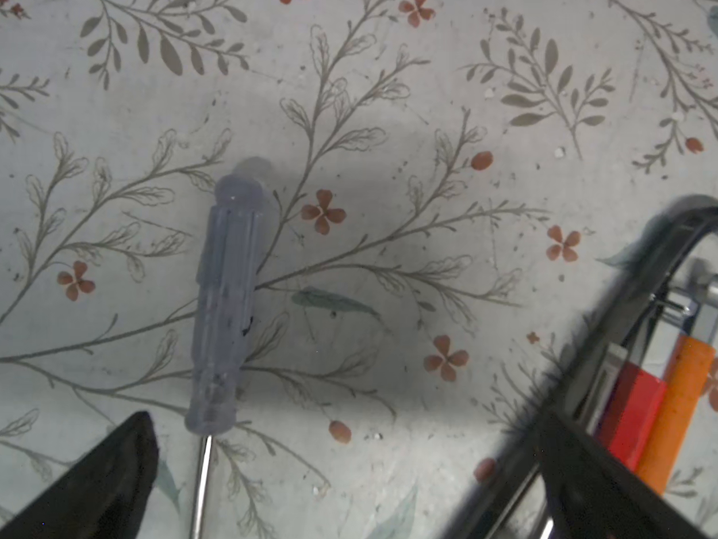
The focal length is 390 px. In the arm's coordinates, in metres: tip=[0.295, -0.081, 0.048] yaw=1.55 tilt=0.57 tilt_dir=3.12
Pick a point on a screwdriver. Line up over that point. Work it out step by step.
Screwdriver: at (227, 263)
Going straight down, the gripper lands at: (341, 385)
Gap right in the image: about -0.039 m
Gap up in the image: about 0.038 m
Image right, in the arm's axes = (cos(yaw), sin(yaw)) = (cos(1.55), sin(1.55)) = (0.021, 1.000)
Image up, in the arm's axes = (-sin(yaw), cos(yaw)) = (-1.000, 0.021)
Move = gap right * image right + gap up * image up = -0.039 * (0.021, 1.000) + 0.038 * (-1.000, 0.021) = (-0.039, -0.038) m
Target = tip + move = (0.295, -0.081) + (-0.039, -0.038) = (0.256, -0.119) m
Length of the move = sqrt((-0.039)^2 + (-0.038)^2) = 0.054 m
Already lined up (within 0.02 m)? 0.054 >= 0.02, so no
